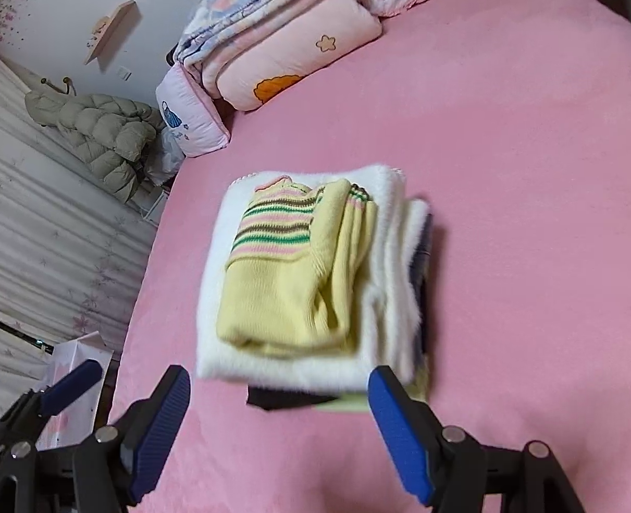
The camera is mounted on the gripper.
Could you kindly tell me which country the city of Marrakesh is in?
Morocco
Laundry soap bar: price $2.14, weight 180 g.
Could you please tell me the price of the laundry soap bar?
The laundry soap bar costs $2.14.
Which object, the surface at (50, 140) or the white fluffy garment at pixel (387, 292), has more distance to the camera?
The surface at (50, 140) is deeper.
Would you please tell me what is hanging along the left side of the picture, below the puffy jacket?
It is a pale curtain with a faint floral pattern.
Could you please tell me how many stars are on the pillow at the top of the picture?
One star
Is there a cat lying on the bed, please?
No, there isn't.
